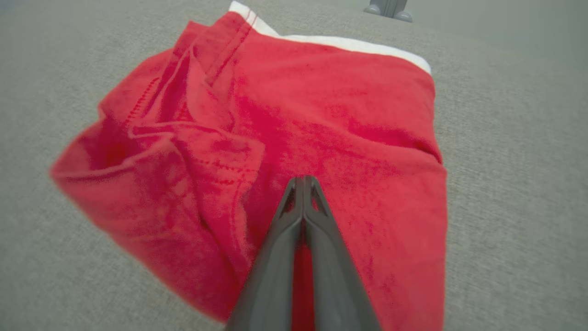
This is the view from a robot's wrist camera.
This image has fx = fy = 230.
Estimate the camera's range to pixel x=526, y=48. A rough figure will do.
It's 17 in away.
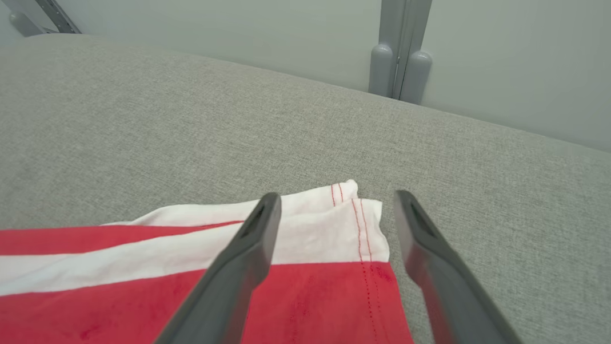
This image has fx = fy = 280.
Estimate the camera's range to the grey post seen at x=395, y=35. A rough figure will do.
It's 19 in away.
